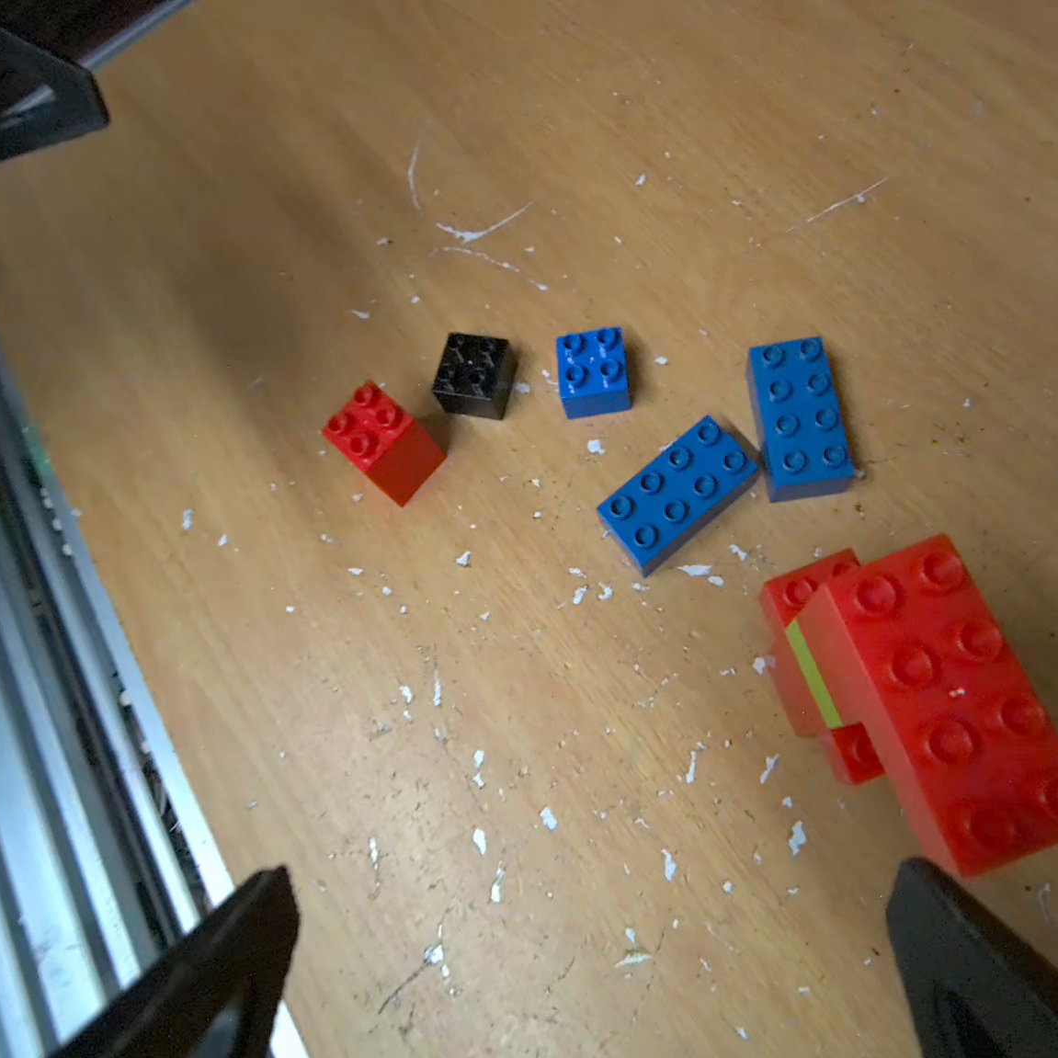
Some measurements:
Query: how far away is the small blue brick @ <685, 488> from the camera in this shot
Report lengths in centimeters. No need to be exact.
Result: 26 cm
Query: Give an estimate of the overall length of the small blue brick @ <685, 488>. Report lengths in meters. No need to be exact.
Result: 0.06 m
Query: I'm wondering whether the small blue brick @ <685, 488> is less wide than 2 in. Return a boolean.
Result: true
